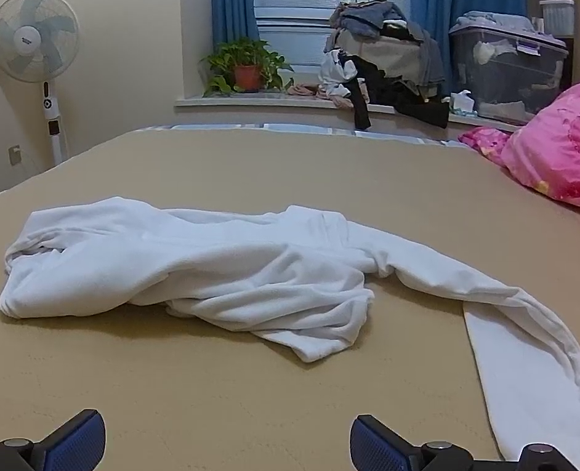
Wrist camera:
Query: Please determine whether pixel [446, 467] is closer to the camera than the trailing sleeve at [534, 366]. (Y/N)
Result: Y
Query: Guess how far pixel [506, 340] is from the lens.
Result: 0.421 m
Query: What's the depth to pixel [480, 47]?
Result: 1.957 m
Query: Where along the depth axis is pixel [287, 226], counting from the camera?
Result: 0.653 m
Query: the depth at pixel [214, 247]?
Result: 0.419 m
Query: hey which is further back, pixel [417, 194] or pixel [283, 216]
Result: Pixel [417, 194]
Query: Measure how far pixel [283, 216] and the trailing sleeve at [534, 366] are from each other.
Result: 0.430 m
